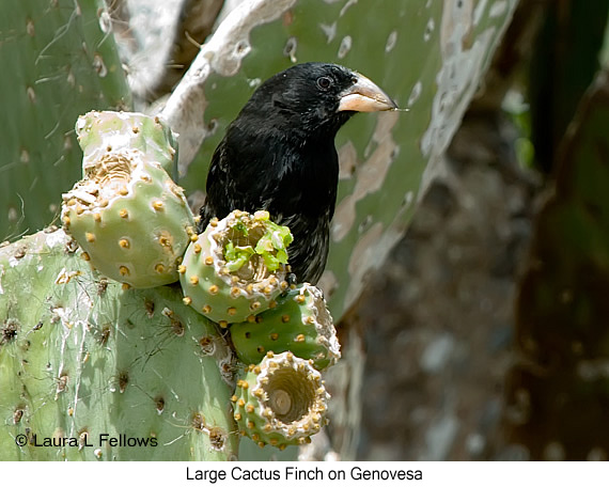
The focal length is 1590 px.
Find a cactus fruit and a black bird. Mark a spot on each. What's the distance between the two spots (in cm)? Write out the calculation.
Cactus fruit: at (128, 202), depth: about 36.3 cm
Black bird: at (290, 155), depth: about 50.8 cm
Difference in the image plane: about 4.0 cm
Depth difference = 50.8 - 36.3 = 14.5 cm
Straight-line distance = sqrt(difference in the image plane^2 + depth difference^2) = sqrt(4.0^2 + 14.5^2) = 15.0 cm
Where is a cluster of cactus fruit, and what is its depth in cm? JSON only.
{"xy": [206, 272], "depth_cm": 36.1}
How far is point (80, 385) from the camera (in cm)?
38.4
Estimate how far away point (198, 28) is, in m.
0.589
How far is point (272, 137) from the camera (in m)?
0.507
